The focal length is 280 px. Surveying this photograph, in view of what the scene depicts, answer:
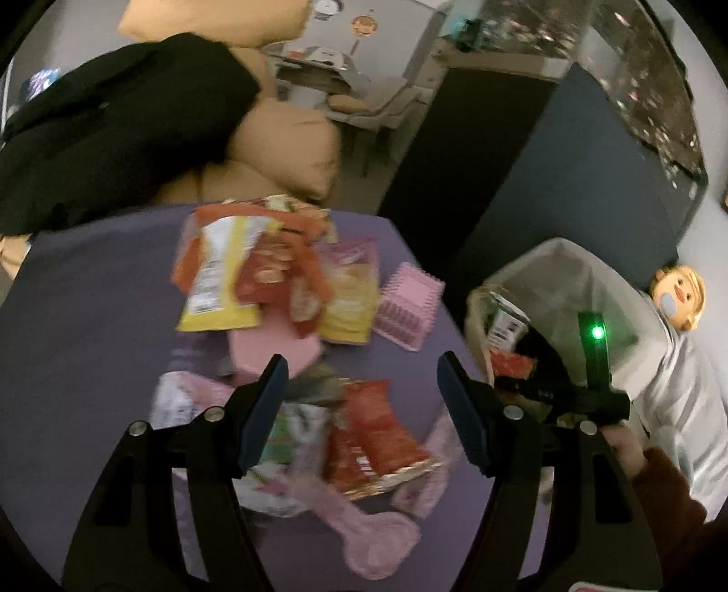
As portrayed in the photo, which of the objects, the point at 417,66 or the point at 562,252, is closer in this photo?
the point at 562,252

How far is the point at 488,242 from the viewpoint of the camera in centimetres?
42.3

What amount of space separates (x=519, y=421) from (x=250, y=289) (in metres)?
0.161

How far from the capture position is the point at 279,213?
0.259 meters

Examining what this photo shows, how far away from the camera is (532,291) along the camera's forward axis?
435 millimetres

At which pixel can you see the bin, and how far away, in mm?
(592, 292), 325 mm

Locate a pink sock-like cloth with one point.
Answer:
(378, 542)

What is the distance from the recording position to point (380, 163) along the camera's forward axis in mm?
2610

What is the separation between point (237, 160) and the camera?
18.87 inches

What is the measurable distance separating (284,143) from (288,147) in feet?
0.040

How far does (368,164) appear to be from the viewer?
2.435 m

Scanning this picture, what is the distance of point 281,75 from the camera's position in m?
1.920

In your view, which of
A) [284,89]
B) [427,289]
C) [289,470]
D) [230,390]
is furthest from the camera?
[284,89]

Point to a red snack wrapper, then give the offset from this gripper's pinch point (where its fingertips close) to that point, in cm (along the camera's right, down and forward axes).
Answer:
(382, 433), offset (1.4, 5.4, 2.9)

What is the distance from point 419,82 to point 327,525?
12.084ft

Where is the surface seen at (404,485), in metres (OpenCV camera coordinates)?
(0.028, 0.126, 0.148)

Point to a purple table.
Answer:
(91, 319)

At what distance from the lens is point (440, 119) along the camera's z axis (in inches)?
22.49

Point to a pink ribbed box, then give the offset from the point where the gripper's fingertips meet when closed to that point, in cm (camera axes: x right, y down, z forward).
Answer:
(410, 305), offset (4.3, -2.2, 11.4)

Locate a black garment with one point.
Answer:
(114,119)

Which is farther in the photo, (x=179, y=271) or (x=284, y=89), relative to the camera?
(x=284, y=89)

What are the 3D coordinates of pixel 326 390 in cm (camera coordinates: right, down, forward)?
(-2.1, 6.0, 16.0)

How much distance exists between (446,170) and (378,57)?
386.9 cm
